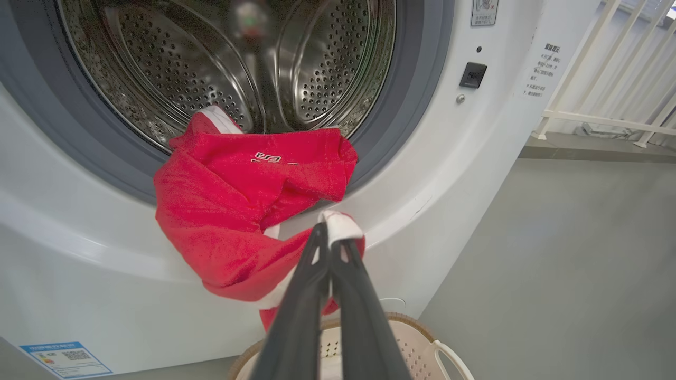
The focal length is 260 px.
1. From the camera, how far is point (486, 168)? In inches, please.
11.5 in
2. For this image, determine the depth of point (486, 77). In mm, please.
238 mm
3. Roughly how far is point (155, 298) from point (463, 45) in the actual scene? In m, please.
0.393 m
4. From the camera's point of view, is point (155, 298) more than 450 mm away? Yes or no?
No
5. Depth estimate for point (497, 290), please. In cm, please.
59.7 cm
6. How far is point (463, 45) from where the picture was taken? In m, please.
0.215 m
